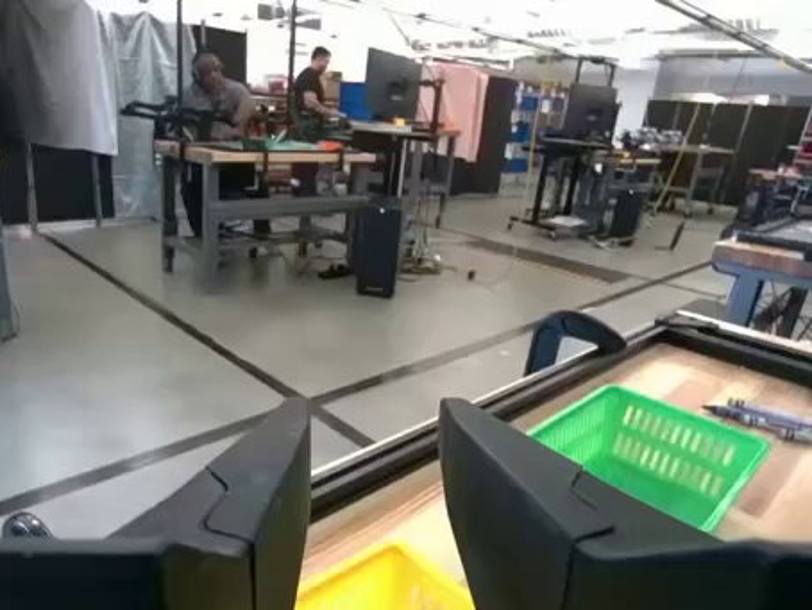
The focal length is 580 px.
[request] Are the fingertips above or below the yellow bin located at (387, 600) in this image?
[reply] In the image, the fingertips are above the yellow bin located at (387, 600).
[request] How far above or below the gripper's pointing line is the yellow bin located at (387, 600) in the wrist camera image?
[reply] Nudge it 15.2 centimeters down.
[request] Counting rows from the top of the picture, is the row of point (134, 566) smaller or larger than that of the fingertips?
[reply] The row number is larger for point (134, 566).
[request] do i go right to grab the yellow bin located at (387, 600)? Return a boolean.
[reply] True
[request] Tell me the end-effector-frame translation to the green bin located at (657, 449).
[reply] Estimate: 23.8 centimeters to the right, 18.1 centimeters down and 28.3 centimeters forward.
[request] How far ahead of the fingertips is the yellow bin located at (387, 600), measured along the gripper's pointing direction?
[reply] 10.9 centimeters ahead.
